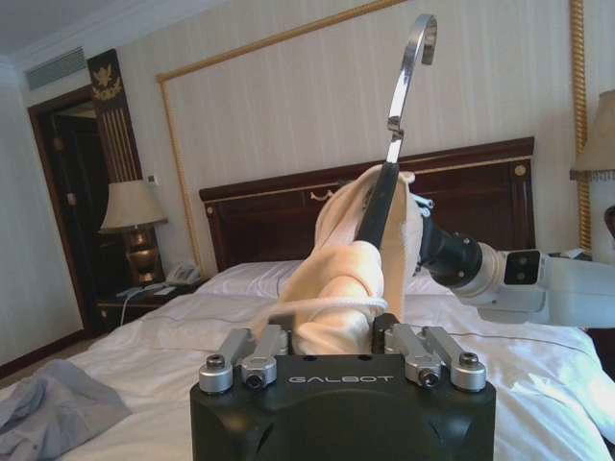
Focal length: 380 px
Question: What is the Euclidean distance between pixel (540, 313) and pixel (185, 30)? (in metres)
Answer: 2.62

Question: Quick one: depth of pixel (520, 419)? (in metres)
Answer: 0.77

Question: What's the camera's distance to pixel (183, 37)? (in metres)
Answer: 2.42

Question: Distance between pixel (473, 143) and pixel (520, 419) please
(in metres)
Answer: 1.45

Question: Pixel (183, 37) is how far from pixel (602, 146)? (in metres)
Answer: 2.37

